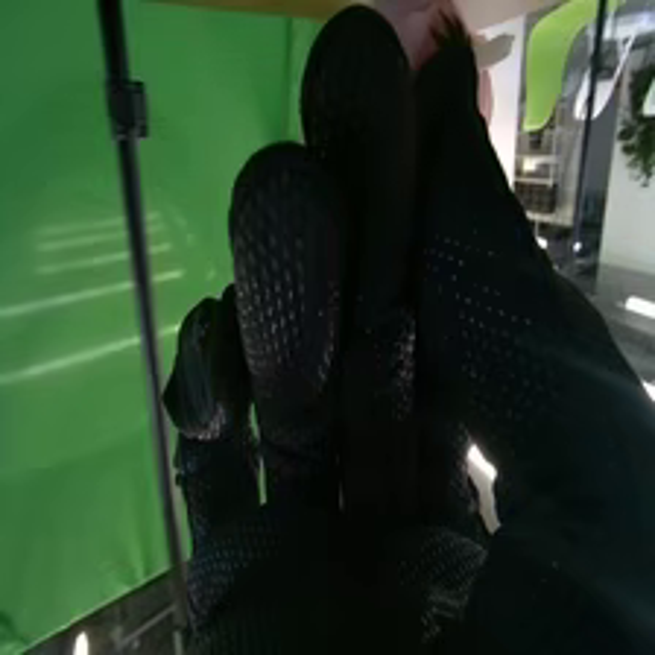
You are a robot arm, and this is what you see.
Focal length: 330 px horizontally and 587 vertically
Estimate depth: the spot at (138, 276).

approx. 36.6 cm

If I'm looking through this camera, how far away is the spot at (153, 393)?

approx. 39.4 cm

Please determine how far apart the spot at (138, 276) and the spot at (153, 393) are.

approx. 8.2 cm

